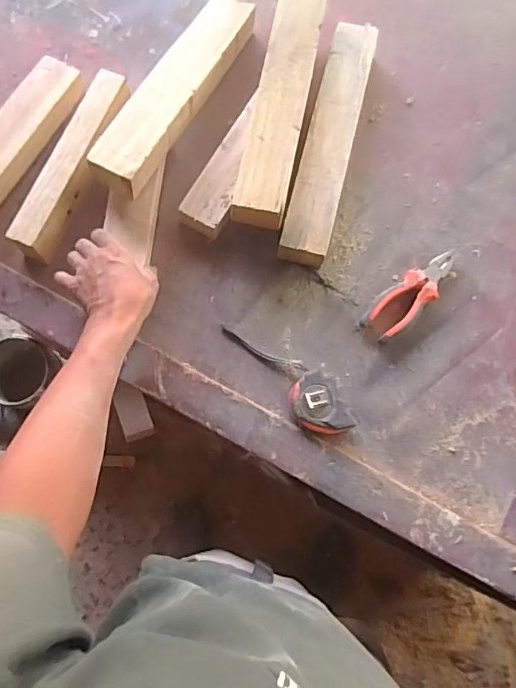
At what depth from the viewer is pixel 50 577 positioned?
1.125ft

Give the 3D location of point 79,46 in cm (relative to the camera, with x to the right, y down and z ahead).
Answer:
(-26.7, -44.6, 79.9)

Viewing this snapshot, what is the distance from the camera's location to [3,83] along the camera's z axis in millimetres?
780

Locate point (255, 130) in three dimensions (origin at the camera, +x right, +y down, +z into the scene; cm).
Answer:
(-0.3, -27.6, 68.8)

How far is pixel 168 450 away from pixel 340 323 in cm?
87.7

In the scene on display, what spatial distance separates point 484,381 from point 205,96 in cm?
54.2

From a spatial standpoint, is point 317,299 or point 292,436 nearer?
point 292,436

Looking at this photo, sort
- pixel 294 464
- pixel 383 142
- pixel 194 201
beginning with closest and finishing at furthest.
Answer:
pixel 294 464
pixel 194 201
pixel 383 142

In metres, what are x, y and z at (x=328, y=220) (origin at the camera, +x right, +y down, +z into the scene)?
(0.092, -0.162, 0.696)

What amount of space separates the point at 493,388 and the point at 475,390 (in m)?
0.02

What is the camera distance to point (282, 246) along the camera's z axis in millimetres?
696

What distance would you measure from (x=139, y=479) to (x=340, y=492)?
94.6 cm

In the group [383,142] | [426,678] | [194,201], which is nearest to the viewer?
[194,201]

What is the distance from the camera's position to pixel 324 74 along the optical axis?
758 millimetres

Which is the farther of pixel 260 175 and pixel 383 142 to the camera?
pixel 383 142

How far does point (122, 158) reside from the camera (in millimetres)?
647

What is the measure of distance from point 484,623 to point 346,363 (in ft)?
3.63

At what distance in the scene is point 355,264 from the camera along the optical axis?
2.391 feet

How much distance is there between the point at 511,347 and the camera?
0.71 m

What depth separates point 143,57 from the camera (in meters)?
0.80

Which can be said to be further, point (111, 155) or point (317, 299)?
point (317, 299)

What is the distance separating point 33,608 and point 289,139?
1.957 feet

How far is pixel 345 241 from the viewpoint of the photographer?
74.0 cm
